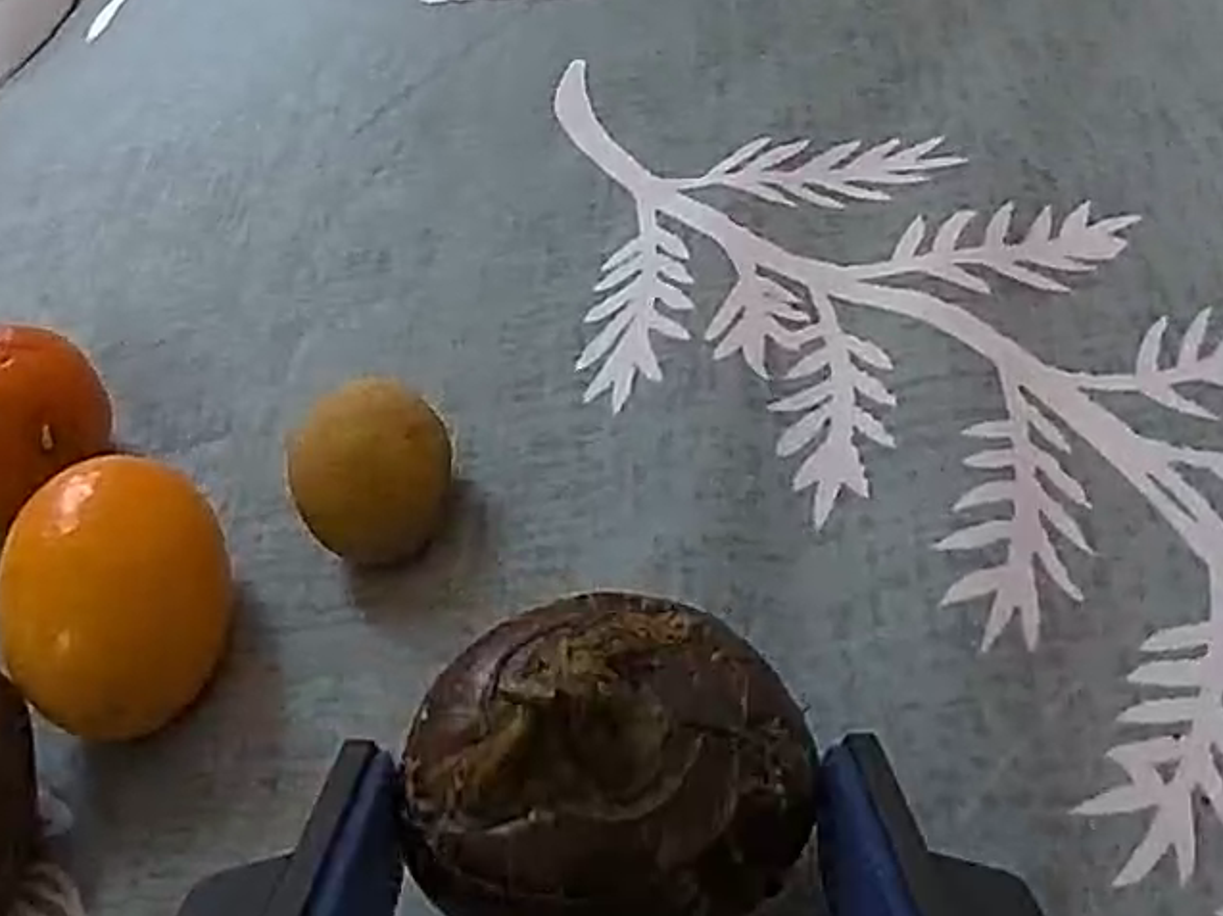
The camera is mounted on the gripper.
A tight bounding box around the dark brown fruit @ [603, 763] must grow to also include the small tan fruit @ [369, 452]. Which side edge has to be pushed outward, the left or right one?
Left.

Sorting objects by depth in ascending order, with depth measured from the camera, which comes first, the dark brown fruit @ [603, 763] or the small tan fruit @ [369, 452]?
The dark brown fruit.

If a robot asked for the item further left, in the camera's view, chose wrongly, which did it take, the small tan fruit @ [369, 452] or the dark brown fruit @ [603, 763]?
The dark brown fruit.

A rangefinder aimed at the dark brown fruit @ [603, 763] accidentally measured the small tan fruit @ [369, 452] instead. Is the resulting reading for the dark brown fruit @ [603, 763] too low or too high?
Too high.

